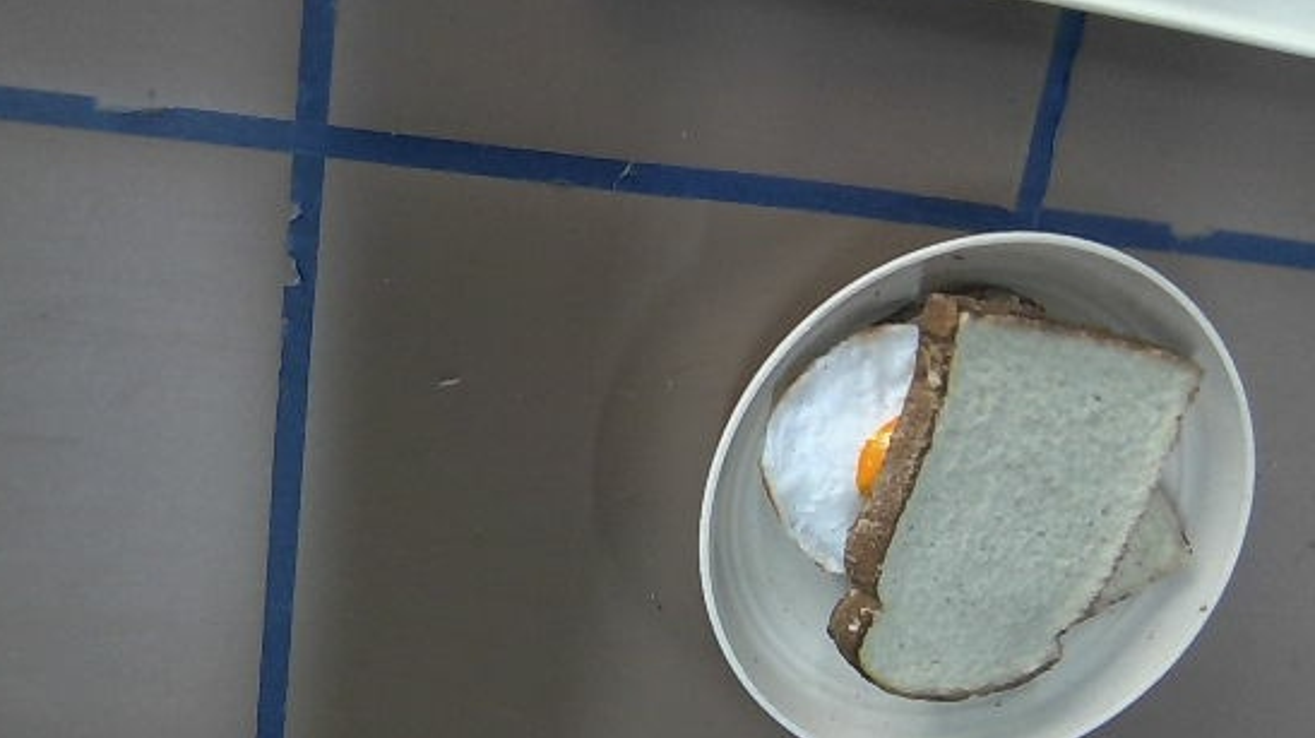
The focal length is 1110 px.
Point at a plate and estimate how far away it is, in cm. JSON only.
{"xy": [772, 599], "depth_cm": 35.9}
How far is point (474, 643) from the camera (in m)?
0.351
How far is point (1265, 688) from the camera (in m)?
0.391
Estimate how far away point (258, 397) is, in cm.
32.1
